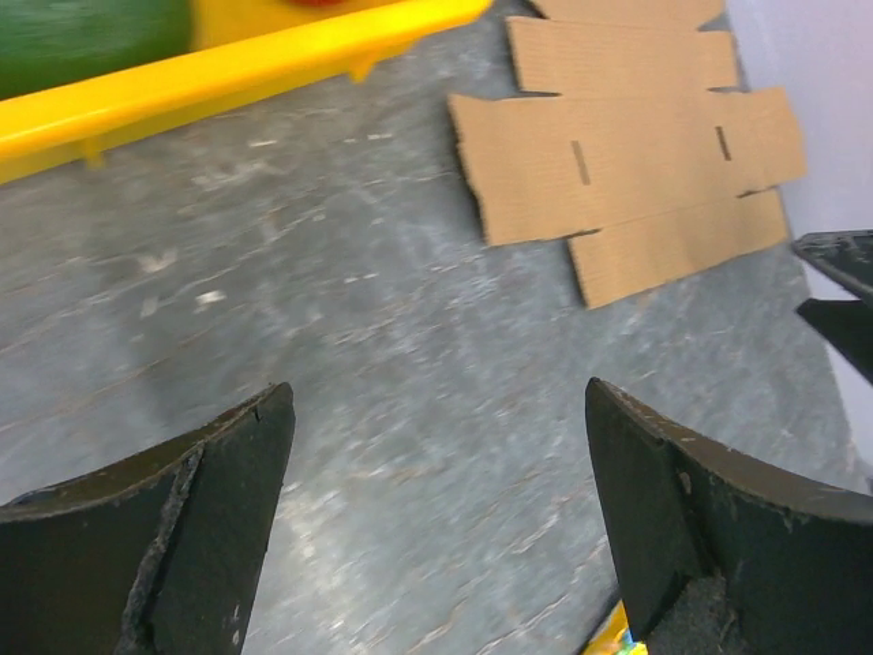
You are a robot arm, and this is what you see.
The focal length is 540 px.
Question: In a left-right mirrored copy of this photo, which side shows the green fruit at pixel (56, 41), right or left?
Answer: right

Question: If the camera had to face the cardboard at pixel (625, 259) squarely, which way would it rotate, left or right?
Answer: right

